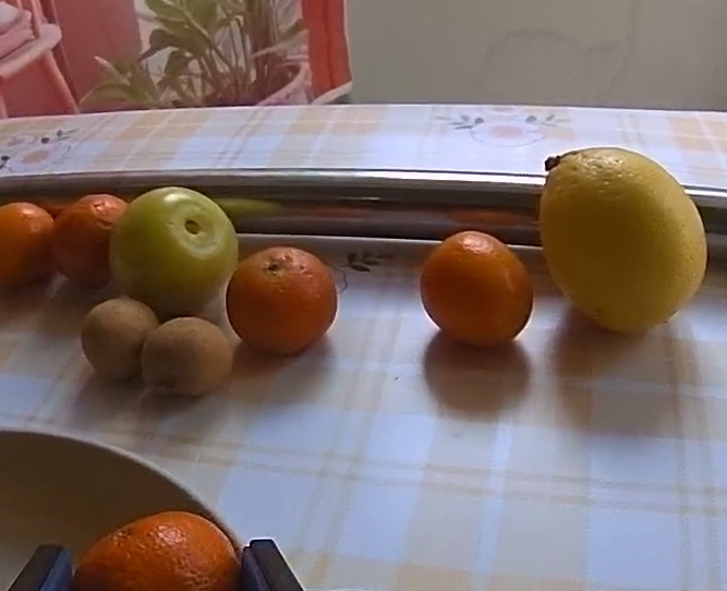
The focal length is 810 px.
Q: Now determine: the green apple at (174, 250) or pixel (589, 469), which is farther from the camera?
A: green apple at (174, 250)
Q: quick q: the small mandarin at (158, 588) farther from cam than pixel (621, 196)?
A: No
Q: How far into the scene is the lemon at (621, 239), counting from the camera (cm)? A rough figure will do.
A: 25
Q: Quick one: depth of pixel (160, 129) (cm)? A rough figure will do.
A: 47
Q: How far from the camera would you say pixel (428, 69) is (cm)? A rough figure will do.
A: 141
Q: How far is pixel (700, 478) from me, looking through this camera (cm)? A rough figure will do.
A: 22
